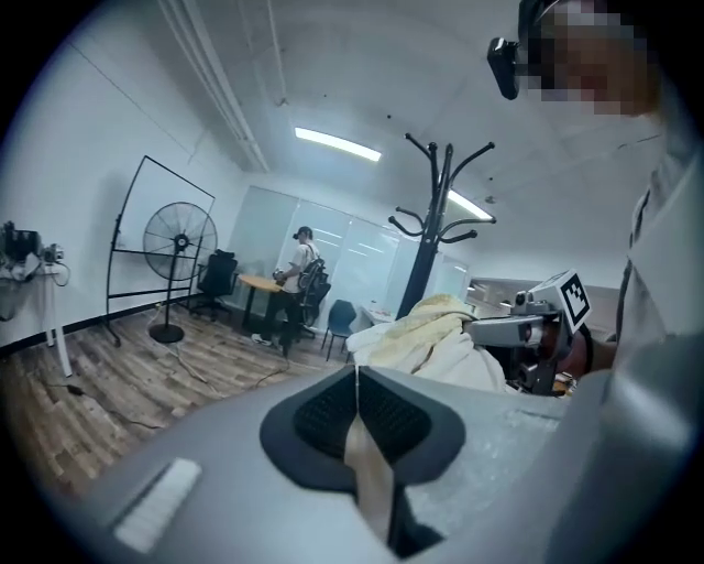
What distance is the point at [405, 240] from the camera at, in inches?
Close to 132.3 in.

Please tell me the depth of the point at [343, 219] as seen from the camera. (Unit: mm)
Around 3109 mm.

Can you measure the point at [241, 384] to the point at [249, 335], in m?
I'd say 1.035 m.

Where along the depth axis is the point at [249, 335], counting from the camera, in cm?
Looks like 206.3 cm.

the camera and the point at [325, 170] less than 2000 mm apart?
no

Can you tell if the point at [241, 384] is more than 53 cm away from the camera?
yes

